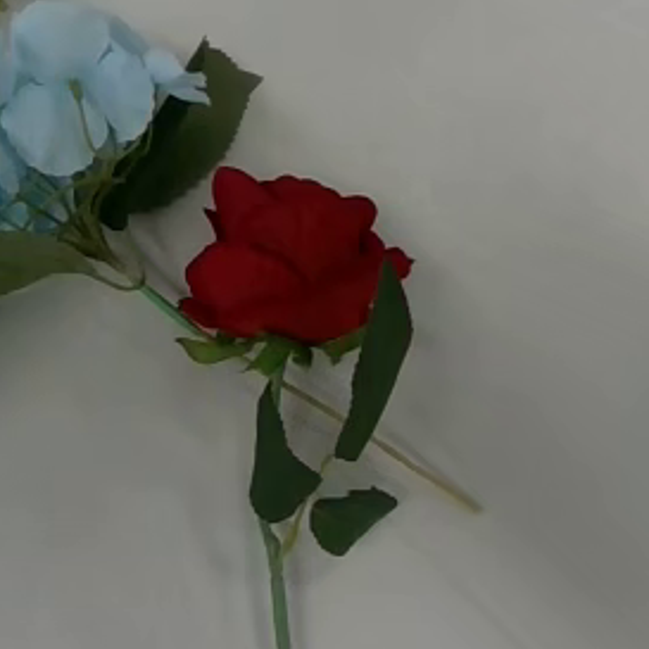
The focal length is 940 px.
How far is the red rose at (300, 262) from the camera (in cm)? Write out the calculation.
Physical size: about 6.1 cm
Edge pixels: (280, 336), (322, 185)
Apparent size = sqrt((322 - 280)^2 + (336 - 185)^2) = 157 px
Distance from the camera = focal length * physical size / apparent size = 940 * 6.1 / 157 = 36.5 cm
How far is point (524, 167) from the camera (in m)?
0.459
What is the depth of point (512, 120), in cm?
46.8
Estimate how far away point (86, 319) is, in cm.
39.6
